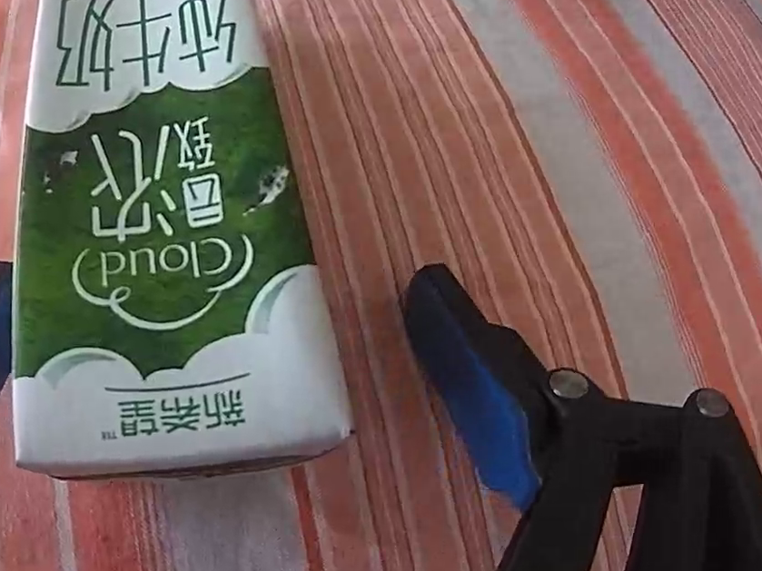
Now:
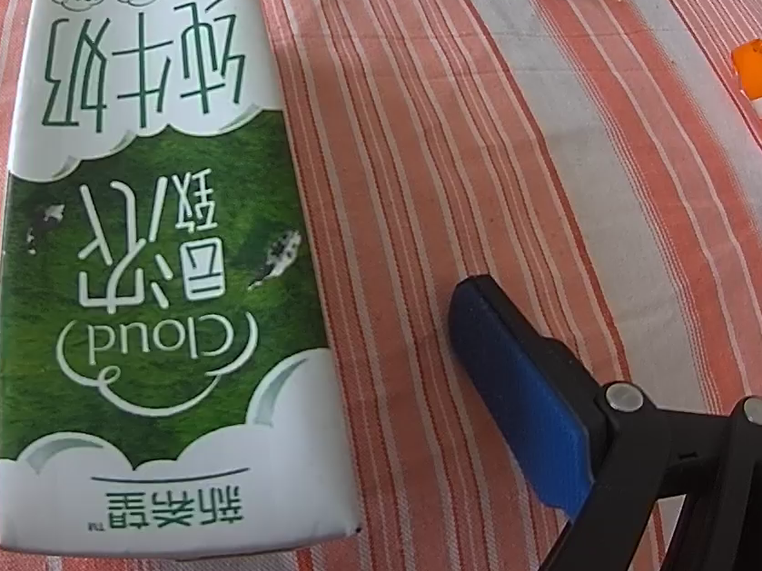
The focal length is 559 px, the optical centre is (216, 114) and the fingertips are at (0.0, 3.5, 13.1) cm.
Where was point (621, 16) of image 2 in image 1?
[588, 0]
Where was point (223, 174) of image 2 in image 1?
[219, 120]
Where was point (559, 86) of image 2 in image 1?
[527, 60]
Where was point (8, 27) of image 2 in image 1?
[14, 15]
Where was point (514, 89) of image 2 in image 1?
[484, 62]
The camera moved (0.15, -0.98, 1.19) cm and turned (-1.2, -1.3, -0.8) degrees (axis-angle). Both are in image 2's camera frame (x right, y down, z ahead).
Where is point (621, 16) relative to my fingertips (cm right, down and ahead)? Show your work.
In image 1: (588, 0)
Lens distortion: noticeable, but triangulation still works here
Without the rotation = (588, 0) rotated by (1.2, 1.3, 0.8) degrees = (610, -9)
Shift in y = -9 - 16 = -25 px
Pixels from centre = -9 - 114 = -123 px
Depth = (focal length × move down - pixels from centre × move ahead) / shift = (559 × (-0.98) - (-123) × 1.19) / (-25) = (-547.82 - (-146.37)) / (-25) = -401.45 / (-25) = 16.1 cm
Right of the camera ≈ 14.7 cm
Down from the camera ≈ -3.5 cm
From the fingertips = (right, down, depth) - fingertips = (14.7, -3.5, 16.1) - (0.0, 3.5, 13.1) = (14.7, -7.0, 3.0) cm
If I closed now, would that point be between the fingertips? no
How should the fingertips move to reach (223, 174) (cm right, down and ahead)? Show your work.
In image 1: (219, 120)
Lens distortion: small
Without the rotation = (219, 120) rotated by (1.2, 1.3, 0.8) degrees = (232, 108)
Shift in y = 108 - 174 = -66 px
Pixels from centre = 108 - 114 = -6 px
Depth = (focal length × move down - pixels from centre × move ahead) / shift = (559 × (-0.98) - (-6) × 1.19) / (-66) = (-547.82 - (-7.14)) / (-66) = -540.68 / (-66) = 8.2 cm
Right of the camera = (x - centre x) × depth / focal length = (223 - 216) × 8.2 / 559 = 0.1 cm
Down from the camera = (y - centre y) × depth / focal length = (174 - 114) × 8.2 / 559 = 0.9 cm
From the fingertips = (right, down, depth) - fingertips = (0.1, 0.9, 8.2) - (0.0, 3.5, 13.1) = (0.1, -2.6, -4.9) cm
If I closed now, would that point be between the fingertips? no
